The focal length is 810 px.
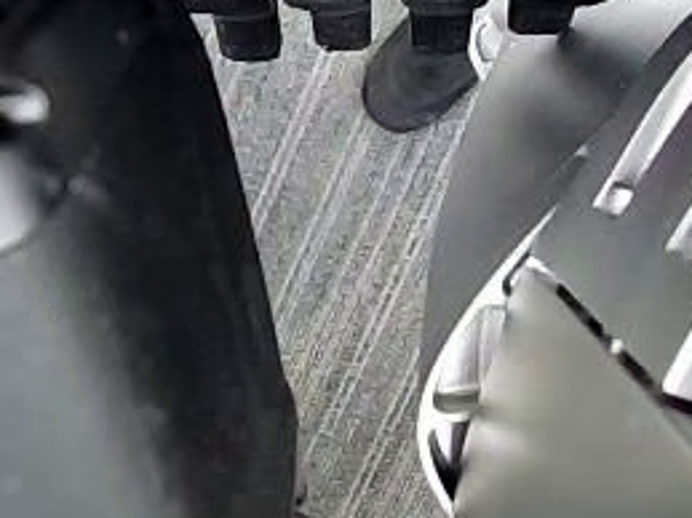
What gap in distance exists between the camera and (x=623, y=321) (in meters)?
0.127

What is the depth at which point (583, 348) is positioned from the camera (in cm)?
13.2

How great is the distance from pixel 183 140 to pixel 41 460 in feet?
0.080

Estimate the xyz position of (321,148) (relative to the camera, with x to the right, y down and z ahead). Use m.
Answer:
(-0.019, -0.083, 0.600)

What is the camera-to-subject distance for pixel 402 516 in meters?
0.664

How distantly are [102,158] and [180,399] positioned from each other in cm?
1.7

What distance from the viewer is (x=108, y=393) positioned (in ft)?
0.170

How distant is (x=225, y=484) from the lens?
0.063 m

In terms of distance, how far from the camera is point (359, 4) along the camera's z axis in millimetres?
119

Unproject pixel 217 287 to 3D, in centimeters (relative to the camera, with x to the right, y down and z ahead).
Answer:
(-1.0, 0.2, 6.3)

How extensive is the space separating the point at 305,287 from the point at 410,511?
202 mm

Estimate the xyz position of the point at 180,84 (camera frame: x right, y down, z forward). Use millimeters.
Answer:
(-13, -14, 62)

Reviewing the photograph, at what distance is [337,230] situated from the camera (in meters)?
0.613

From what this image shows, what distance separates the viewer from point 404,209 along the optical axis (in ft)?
1.987

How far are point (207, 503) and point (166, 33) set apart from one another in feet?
0.116

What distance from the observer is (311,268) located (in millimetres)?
621

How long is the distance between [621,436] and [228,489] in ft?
0.227
